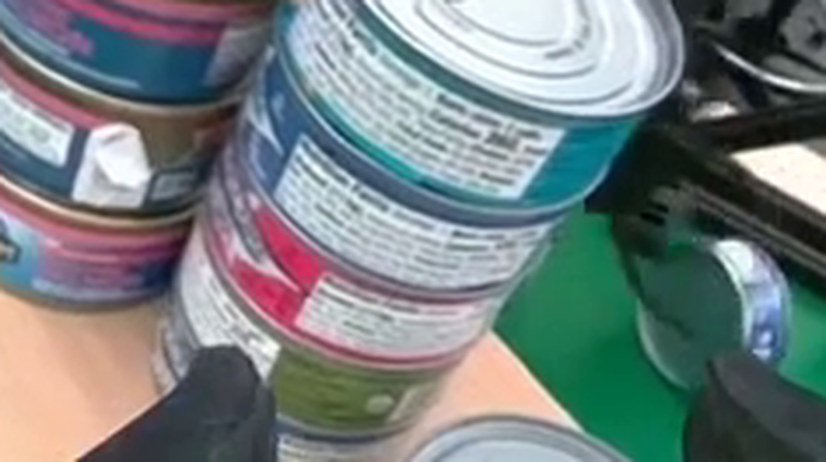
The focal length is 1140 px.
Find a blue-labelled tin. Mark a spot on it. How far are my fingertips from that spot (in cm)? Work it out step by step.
Where the fingertips would meet: at (476, 408), depth ≈ 11.0 cm
Blue-labelled tin: at (418, 239), depth ≈ 24.9 cm
Ahead = object depth - fingertip depth = 24.9 - 11.0 = 13.9 cm
Right of the fingertips ≈ 0.0 cm
Down from the fingertips ≈ -1.3 cm
Straight-line distance = sqrt(ahead^2 + right^2 + down^2) = sqrt(13.9^2 + 0.0^2 + (-1.3)^2) = 14.0 cm
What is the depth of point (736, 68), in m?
2.638
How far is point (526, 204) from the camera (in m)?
0.244
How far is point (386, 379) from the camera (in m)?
0.288
